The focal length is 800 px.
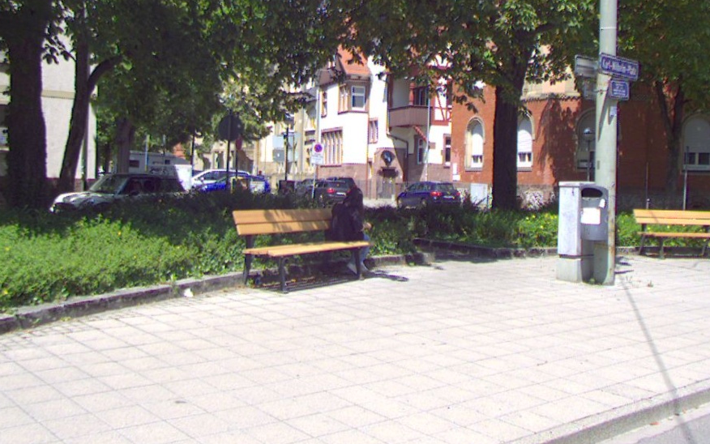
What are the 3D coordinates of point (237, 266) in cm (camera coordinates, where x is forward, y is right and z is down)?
(916, -135, 49)

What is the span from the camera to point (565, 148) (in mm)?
36581

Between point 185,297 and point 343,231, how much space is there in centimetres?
261

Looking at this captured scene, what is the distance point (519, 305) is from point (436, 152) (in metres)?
47.3

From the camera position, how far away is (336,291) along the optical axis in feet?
28.8

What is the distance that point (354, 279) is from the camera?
31.7 feet

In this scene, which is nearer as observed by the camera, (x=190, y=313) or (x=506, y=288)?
(x=190, y=313)

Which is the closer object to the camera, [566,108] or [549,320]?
[549,320]

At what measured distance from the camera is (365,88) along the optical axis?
60831 mm

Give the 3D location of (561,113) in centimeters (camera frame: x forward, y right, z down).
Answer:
(3651, 913, -465)

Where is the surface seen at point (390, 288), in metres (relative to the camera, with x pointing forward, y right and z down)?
(9.25, 0.39, 0.73)

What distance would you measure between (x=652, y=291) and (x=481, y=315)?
3.58 m

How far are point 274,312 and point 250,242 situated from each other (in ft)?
7.29

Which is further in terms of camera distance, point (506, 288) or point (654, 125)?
point (654, 125)

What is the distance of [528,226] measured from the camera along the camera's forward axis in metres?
14.8

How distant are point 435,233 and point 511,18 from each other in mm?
4308

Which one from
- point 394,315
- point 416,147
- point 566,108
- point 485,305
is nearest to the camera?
point 394,315

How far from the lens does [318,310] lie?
25.1 feet

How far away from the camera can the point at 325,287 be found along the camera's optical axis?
354 inches

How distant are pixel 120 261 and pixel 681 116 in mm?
30368

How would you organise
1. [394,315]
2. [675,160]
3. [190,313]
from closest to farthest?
[190,313]
[394,315]
[675,160]

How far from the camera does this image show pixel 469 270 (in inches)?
449

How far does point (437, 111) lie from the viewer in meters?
55.4
